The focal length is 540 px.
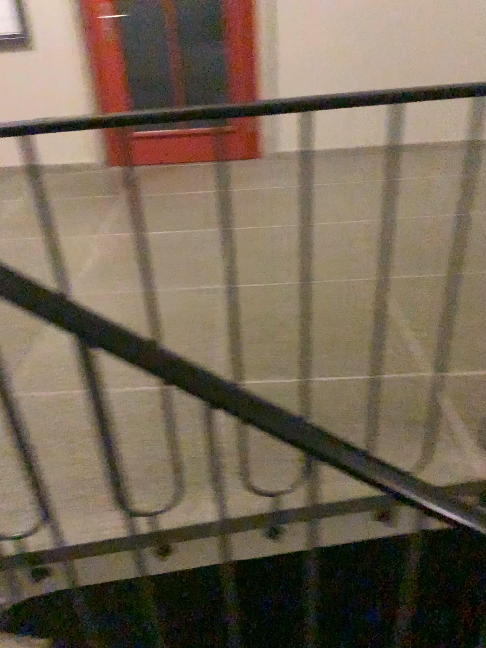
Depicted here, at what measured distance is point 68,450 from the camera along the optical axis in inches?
58.8

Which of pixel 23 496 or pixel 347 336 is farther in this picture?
pixel 347 336

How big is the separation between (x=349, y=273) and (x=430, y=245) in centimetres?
50

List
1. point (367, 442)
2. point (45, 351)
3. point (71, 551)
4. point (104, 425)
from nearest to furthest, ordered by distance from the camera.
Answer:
point (71, 551), point (367, 442), point (104, 425), point (45, 351)

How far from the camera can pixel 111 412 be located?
161cm

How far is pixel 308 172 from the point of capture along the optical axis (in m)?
3.51

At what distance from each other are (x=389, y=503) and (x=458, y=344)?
828mm

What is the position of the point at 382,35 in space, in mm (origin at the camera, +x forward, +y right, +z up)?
(3689, 965, 1936)

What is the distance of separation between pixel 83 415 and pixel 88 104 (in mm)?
3017

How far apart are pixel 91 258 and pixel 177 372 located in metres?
2.03

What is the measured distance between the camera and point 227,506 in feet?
4.32

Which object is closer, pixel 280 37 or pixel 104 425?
pixel 104 425

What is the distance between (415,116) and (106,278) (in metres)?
3.03

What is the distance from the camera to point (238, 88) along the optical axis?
150 inches

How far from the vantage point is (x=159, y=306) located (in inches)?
85.2

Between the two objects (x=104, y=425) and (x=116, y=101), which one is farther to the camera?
(x=116, y=101)

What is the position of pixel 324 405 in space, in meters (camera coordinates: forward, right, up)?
(1.63, 0.25, -0.27)

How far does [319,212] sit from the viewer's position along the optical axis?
304 cm

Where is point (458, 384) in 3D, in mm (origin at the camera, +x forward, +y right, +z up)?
(1644, 663, -208)

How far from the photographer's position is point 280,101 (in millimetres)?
1034

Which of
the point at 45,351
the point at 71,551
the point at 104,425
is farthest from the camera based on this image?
the point at 45,351

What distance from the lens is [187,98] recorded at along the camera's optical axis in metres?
3.83

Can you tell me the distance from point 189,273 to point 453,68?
8.44 feet
